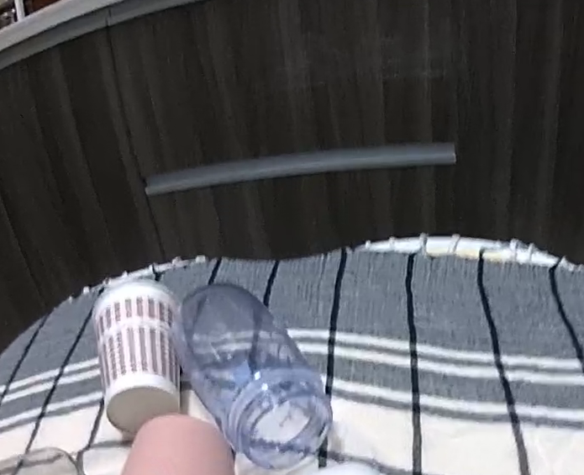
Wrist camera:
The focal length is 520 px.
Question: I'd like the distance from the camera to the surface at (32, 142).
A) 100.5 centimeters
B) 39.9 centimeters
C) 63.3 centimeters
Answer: A

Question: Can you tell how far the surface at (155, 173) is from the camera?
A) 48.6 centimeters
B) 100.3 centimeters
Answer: B

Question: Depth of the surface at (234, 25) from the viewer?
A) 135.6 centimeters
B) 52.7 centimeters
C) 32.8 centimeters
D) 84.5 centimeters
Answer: D

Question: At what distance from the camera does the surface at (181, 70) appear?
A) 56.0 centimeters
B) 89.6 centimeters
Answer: B

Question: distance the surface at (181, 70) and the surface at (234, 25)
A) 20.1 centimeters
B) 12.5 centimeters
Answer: B

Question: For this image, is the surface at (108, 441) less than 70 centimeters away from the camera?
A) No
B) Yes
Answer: B

